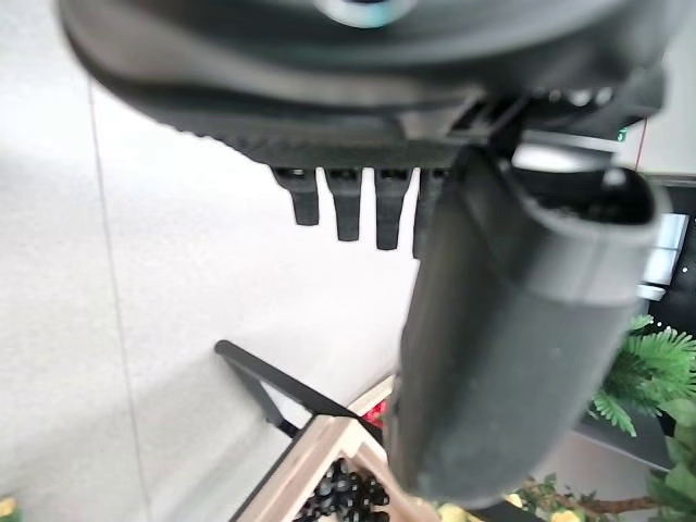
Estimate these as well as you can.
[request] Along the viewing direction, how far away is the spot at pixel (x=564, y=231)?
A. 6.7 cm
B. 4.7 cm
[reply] B
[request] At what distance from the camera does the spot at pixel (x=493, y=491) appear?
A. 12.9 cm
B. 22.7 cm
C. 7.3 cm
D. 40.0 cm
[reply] C
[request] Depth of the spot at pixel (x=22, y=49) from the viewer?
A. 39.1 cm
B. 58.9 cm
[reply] A
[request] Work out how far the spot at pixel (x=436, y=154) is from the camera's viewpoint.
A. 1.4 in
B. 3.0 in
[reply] B
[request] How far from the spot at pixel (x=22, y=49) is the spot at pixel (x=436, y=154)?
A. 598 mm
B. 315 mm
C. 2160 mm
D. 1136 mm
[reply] A
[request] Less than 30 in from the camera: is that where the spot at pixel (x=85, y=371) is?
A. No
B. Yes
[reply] B
